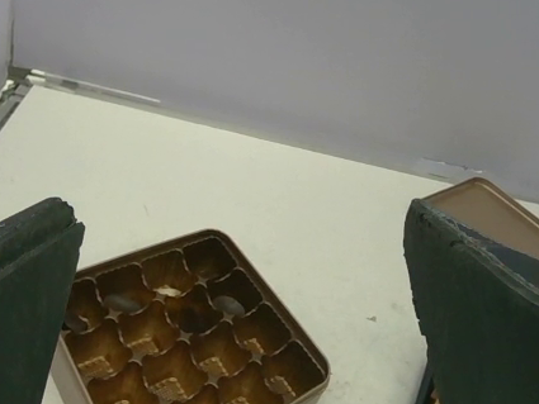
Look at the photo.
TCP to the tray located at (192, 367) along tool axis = 2.3 in
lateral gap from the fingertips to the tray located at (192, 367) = 1.8 in left
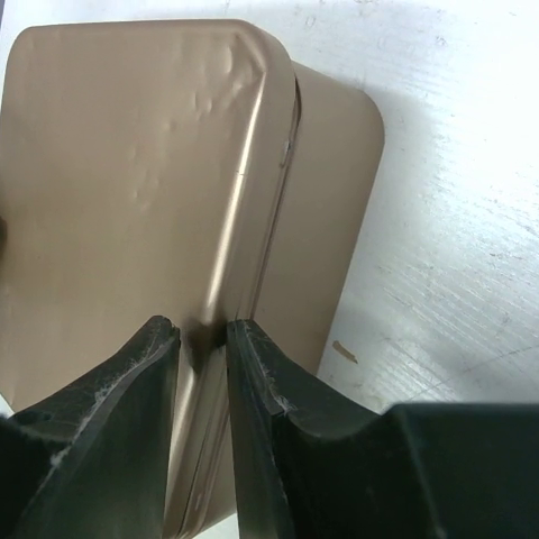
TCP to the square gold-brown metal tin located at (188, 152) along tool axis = 1.6 in
